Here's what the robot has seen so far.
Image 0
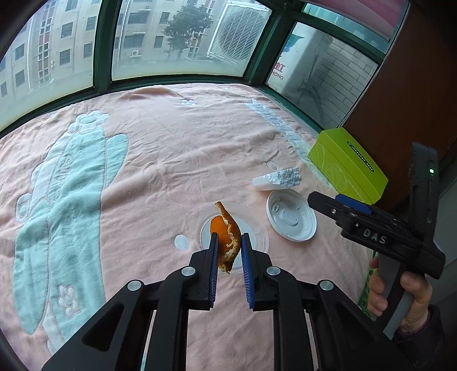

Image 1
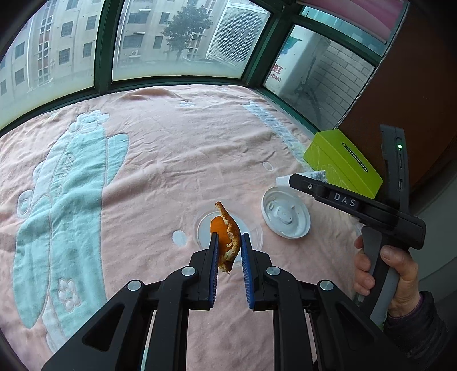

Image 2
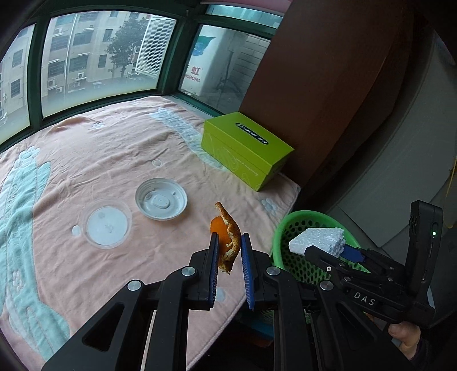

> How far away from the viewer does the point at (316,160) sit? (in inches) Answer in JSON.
{"result_in": 17.6}
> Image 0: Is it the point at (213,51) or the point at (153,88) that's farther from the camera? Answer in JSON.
{"result": "point at (213,51)"}
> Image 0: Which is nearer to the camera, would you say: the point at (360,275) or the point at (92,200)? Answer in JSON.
{"result": "point at (92,200)"}
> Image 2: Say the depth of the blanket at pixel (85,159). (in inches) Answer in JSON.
{"result_in": 11.8}
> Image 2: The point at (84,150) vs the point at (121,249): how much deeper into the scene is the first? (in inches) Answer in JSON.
{"result_in": 3.7}
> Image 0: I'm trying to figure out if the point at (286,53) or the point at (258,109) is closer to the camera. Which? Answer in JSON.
{"result": "point at (258,109)"}
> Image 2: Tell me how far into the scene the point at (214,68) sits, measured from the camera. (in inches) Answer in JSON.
{"result_in": 32.9}
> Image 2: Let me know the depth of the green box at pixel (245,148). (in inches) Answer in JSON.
{"result_in": 14.9}
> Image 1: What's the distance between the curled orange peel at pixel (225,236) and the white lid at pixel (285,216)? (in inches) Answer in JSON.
{"result_in": 7.1}
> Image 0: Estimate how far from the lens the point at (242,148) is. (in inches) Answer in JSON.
{"result_in": 13.4}
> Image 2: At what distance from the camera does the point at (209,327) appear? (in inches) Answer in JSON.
{"result_in": 7.4}
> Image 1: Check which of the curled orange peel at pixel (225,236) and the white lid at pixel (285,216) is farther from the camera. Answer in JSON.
{"result": "white lid"}
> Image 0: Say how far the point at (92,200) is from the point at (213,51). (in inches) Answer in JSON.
{"result_in": 24.6}
